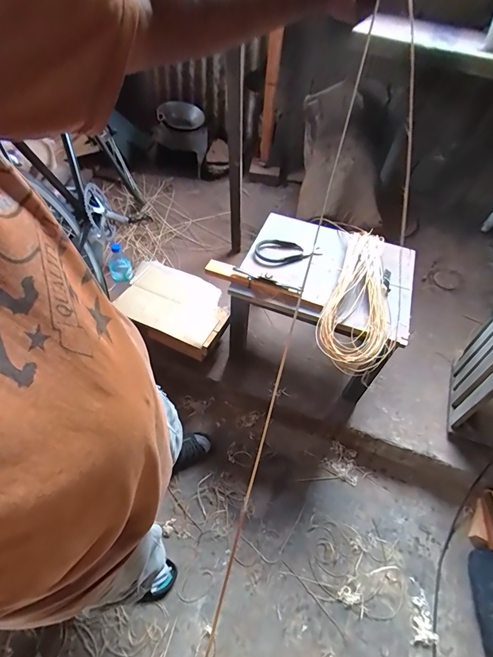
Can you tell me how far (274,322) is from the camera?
1.45 metres

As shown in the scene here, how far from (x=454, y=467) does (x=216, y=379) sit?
81.0cm

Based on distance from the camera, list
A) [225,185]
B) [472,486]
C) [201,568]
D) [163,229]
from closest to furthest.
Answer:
[201,568] → [472,486] → [163,229] → [225,185]

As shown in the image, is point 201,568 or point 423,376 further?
point 423,376

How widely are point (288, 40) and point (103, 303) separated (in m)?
1.99

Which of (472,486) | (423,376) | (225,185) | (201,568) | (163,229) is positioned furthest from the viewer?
(225,185)

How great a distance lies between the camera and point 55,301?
0.734 ft

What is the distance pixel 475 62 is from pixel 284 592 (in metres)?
1.95

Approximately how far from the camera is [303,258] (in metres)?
1.09

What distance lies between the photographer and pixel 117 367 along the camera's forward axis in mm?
280

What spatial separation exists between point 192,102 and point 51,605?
7.746 ft

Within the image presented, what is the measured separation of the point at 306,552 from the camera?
1.00m

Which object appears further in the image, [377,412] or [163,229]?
[163,229]

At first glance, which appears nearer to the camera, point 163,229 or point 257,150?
point 163,229

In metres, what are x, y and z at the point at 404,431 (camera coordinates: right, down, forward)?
(0.520, 0.346, 1.163)

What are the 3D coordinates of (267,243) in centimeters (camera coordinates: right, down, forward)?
(6.5, -27.0, 115.1)

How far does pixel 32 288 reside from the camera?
208 mm

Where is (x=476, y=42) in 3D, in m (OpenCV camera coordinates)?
(0.851, -1.059, 1.403)

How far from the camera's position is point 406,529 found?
3.500ft

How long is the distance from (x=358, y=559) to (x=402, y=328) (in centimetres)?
67.4

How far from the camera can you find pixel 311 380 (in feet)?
4.00

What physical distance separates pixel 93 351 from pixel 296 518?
3.358 feet

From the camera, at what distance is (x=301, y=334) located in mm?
1369
